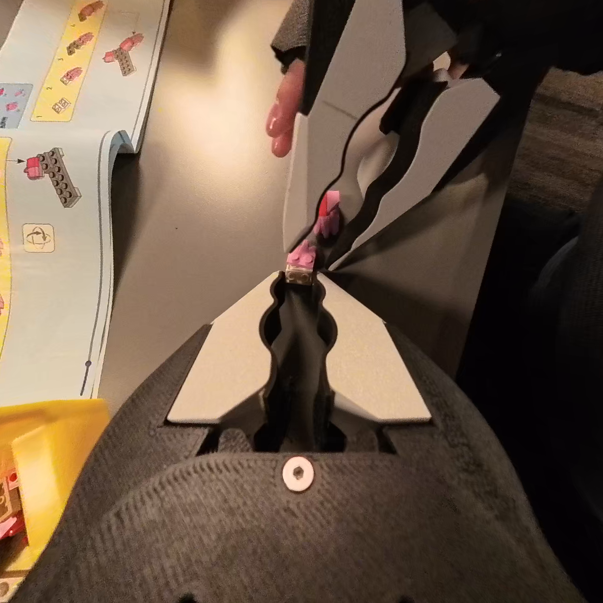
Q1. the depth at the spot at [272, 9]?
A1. roughly 22.4 cm

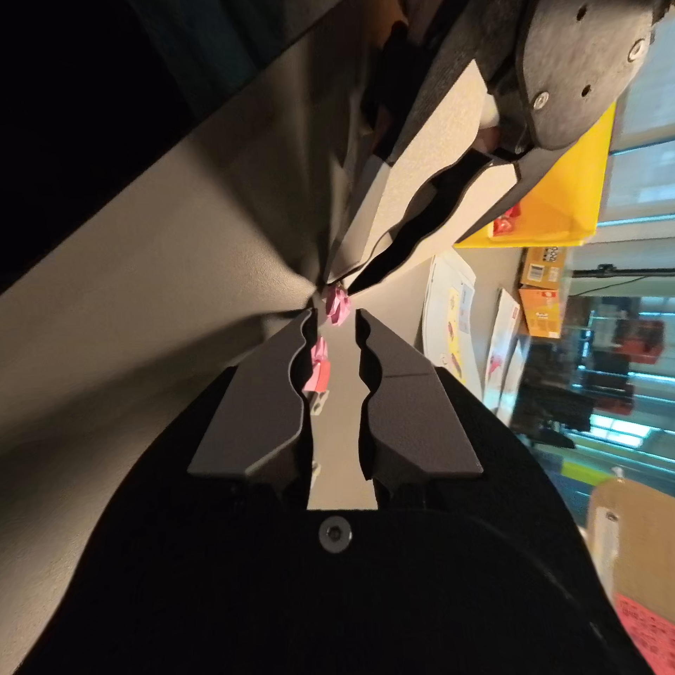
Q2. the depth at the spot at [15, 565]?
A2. roughly 8.1 cm

